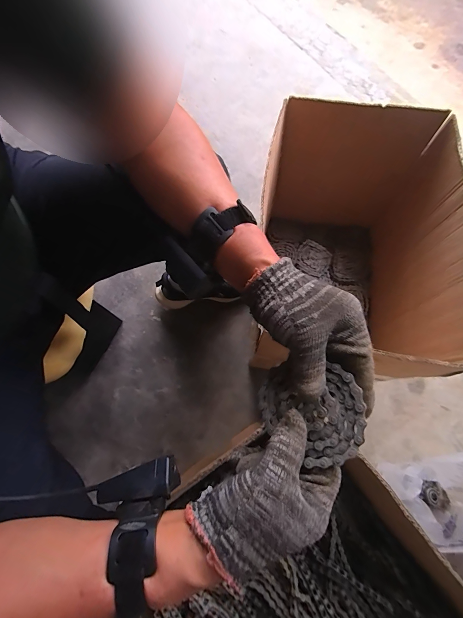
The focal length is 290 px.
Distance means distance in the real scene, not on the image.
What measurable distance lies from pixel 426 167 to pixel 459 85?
1.155 meters

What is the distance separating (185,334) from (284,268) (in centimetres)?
59.6

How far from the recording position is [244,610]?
0.442m

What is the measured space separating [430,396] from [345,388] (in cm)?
66.5

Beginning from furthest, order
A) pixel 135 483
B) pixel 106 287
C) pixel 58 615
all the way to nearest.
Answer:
pixel 106 287, pixel 135 483, pixel 58 615

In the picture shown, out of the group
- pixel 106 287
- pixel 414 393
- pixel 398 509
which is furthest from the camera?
pixel 106 287

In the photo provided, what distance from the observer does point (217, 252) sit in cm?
28.9

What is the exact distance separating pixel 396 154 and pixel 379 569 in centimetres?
75.2

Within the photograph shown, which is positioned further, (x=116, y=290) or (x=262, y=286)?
(x=116, y=290)

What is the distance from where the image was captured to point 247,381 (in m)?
0.758

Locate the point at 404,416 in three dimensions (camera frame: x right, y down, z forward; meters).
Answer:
(0.435, 0.271, 0.735)

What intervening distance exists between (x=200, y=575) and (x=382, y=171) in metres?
0.799

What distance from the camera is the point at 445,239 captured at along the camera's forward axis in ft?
1.659

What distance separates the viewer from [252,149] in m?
1.024

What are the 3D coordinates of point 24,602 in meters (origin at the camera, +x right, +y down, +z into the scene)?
(-0.141, 0.200, 0.199)

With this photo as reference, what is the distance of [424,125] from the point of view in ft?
1.766

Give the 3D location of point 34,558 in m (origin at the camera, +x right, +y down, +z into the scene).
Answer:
(-0.149, 0.188, 0.220)

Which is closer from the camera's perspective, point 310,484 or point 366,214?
point 310,484

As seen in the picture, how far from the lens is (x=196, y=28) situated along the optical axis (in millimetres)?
1274

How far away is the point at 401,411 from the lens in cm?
73.9

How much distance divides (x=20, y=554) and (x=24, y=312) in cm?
27.0

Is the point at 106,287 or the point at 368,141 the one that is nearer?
the point at 368,141

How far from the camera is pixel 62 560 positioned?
221 millimetres
